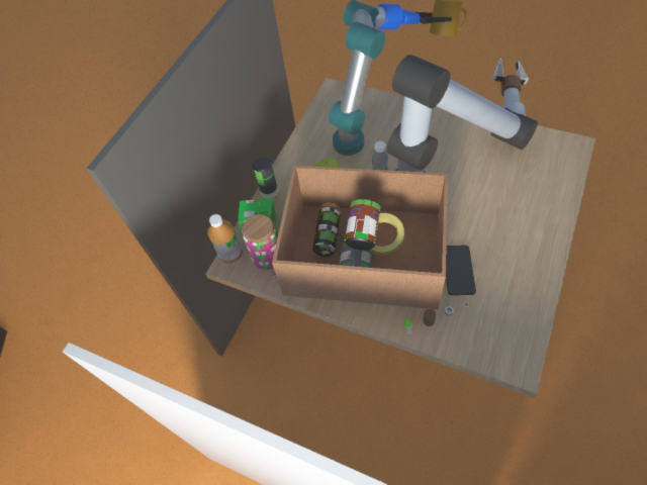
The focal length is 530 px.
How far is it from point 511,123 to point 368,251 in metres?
0.558

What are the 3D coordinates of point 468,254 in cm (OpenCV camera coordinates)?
(38.3, 3.1, 139.8)

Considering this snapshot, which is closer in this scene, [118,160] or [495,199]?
[118,160]

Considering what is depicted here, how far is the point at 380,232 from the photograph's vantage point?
4.803ft

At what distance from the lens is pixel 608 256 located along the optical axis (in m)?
2.230

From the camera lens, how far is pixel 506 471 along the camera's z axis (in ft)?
5.975

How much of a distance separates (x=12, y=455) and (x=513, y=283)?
1911mm

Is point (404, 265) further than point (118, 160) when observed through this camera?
Yes

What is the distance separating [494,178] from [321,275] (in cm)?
62.7

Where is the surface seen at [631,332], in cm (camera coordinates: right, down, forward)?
(118.8, 34.9, 204.4)

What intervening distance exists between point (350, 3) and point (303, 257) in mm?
781

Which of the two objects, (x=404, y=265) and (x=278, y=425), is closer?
(x=404, y=265)

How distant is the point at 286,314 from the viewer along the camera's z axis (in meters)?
2.214

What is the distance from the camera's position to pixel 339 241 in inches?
57.48

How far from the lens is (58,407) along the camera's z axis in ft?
6.835

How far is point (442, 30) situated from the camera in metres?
1.738

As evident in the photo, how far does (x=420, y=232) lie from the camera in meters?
1.453

